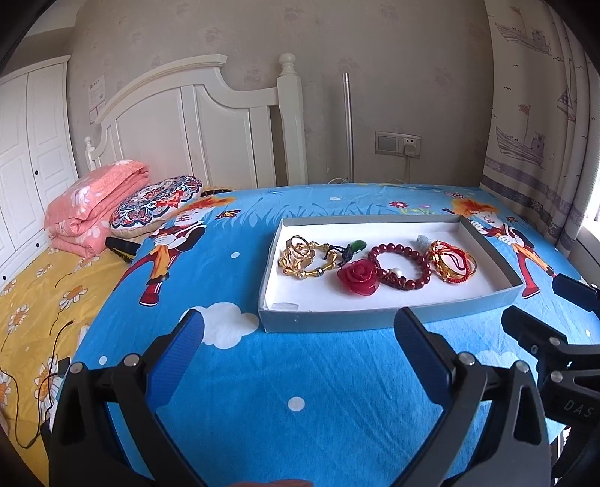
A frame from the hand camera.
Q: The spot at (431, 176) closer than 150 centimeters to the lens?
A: yep
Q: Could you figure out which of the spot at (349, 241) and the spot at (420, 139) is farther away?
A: I think the spot at (420, 139).
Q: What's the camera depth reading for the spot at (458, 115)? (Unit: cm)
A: Estimated at 61.6 centimeters.
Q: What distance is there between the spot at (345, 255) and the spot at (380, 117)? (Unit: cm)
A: About 69.7 centimeters, straight-line.
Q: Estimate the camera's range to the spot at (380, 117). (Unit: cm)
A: The spot at (380, 117) sits about 71.6 centimeters away.
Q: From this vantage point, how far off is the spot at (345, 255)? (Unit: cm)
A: I'd say 28.0 centimeters.
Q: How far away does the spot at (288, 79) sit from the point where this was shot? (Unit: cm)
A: The camera is 64.8 centimeters from the spot at (288, 79).
